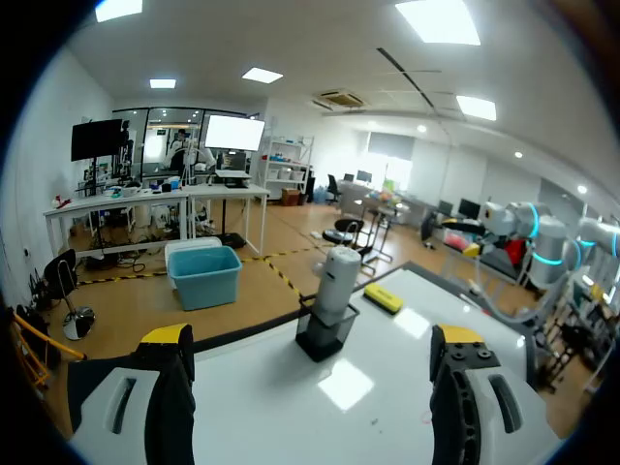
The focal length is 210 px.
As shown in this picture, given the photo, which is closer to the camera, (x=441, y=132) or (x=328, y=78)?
(x=328, y=78)

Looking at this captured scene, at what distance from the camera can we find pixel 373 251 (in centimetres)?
293.6

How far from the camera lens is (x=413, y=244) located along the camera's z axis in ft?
12.285

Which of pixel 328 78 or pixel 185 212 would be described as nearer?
pixel 185 212

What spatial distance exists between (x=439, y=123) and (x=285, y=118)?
3.479m

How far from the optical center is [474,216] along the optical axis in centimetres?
343.5

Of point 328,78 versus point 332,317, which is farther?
point 328,78

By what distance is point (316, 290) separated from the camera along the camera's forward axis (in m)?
1.877

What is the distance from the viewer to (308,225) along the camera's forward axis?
357.0cm

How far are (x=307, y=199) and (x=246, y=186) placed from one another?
10.902ft

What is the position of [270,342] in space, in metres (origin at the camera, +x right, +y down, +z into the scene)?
(-0.081, 0.189, 0.338)

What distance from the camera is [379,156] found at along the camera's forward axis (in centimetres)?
503.5

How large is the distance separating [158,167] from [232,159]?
3.551 metres

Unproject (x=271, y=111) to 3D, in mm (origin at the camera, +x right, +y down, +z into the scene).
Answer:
(-1016, -3009, 4082)

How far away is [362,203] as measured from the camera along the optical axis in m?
2.282

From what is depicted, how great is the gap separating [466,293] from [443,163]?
447.2 centimetres

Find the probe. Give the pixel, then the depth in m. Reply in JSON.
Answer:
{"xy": [334, 285], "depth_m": 0.283}

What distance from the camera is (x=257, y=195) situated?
5.918ft
